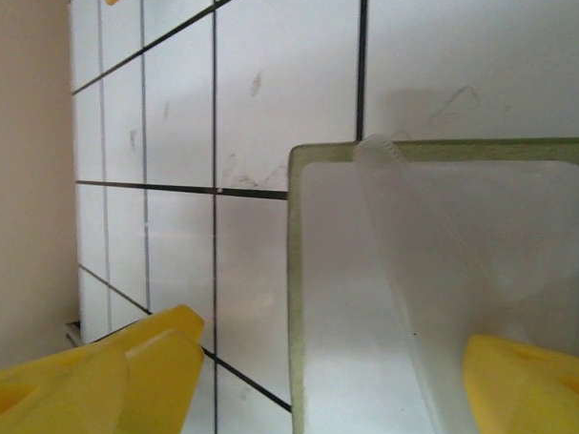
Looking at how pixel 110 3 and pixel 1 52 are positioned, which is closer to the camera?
pixel 110 3

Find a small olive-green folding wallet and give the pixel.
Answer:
(361, 302)

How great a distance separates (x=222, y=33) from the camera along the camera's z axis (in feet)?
0.65

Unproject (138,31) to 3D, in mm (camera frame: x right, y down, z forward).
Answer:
(-113, -139, 280)

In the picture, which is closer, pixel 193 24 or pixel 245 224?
pixel 245 224

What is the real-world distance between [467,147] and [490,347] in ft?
0.17

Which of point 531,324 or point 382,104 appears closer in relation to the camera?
point 531,324

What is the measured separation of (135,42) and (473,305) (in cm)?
29.4

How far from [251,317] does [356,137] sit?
0.353 ft

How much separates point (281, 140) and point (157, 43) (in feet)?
0.49

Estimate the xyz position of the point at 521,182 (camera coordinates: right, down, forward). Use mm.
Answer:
(58, -9, 94)

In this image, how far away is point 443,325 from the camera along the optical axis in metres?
0.10

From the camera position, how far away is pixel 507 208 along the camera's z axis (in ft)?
0.32

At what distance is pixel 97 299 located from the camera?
40.2cm

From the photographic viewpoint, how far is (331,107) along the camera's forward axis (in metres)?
0.15

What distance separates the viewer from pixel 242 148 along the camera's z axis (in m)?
0.19

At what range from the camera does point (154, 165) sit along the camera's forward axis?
0.27 metres

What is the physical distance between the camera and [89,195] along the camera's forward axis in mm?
400
